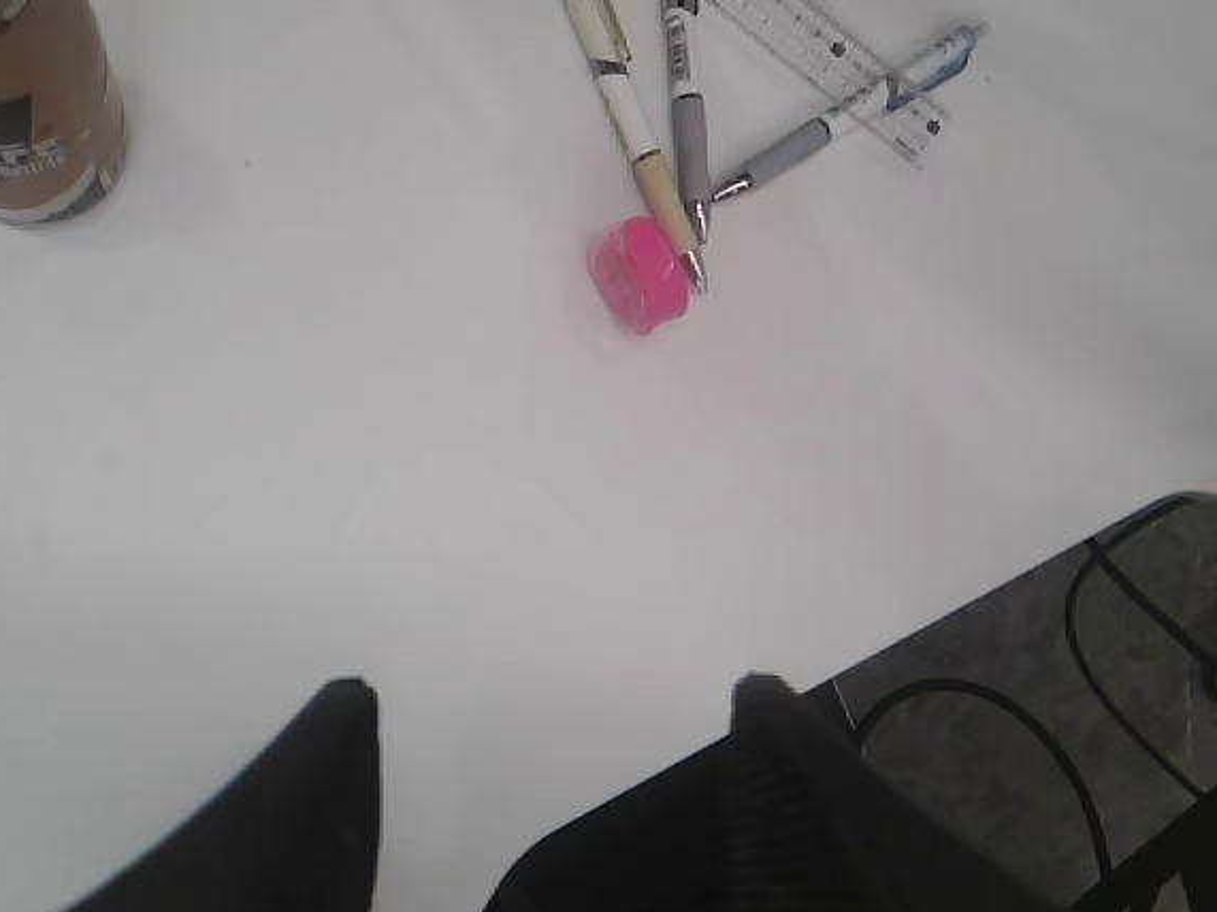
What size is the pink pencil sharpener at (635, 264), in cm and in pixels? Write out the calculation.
True span ≈ 3.8 cm
Endpoints: (614, 227), (668, 322)
Span in pixels = √((668 − 614)² + (322 − 227)²) = 109 px
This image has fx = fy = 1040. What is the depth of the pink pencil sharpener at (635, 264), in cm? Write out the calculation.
Depth = focal length × true span ÷ span in pixels = 1040 × 3.8 ÷ 109 = 36.3 cm
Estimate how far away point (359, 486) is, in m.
0.363
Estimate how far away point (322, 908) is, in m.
0.094
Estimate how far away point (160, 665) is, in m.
0.342
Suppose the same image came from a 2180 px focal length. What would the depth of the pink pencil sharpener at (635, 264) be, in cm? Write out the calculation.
Depth = focal length × true span ÷ span in pixels = 2180 × 3.8 ÷ 109 = 76.0 cm
